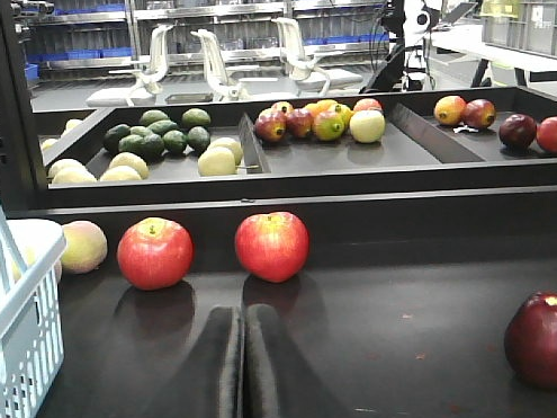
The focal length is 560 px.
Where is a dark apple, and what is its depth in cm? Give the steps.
Location: (550, 341)
Edge pixels: (548, 389), (554, 293)
Apparent size = sqrt((554 - 548)^2 + (389 - 293)^2) = 96 px
Real size ≈ 8.4 cm
Depth = focal length * real size / apparent size = 560 * 8.4 / 96 = 49.0 cm
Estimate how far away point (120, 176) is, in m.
0.992
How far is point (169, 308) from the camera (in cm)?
69.7
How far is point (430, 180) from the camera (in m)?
0.917
